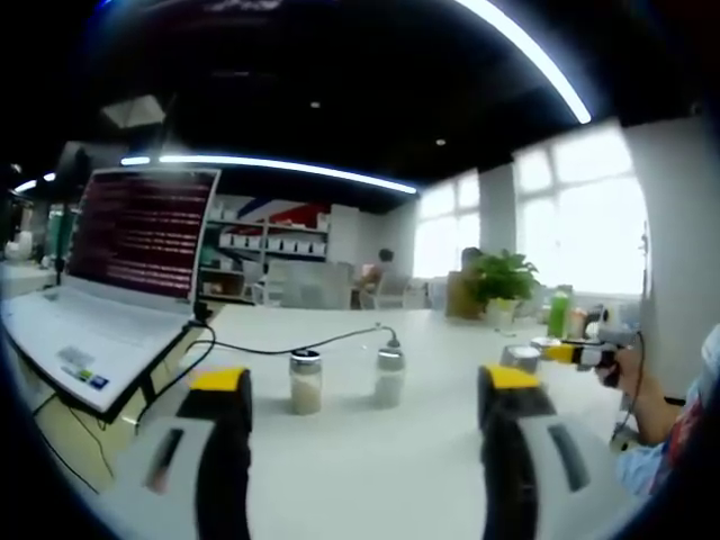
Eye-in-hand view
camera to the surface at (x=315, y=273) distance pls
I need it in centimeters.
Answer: 164
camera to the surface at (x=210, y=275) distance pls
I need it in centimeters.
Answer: 427
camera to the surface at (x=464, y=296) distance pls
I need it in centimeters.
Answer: 117
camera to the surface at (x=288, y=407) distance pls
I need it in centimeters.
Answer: 29
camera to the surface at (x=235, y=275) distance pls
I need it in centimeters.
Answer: 448
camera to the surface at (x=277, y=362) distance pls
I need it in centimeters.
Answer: 46
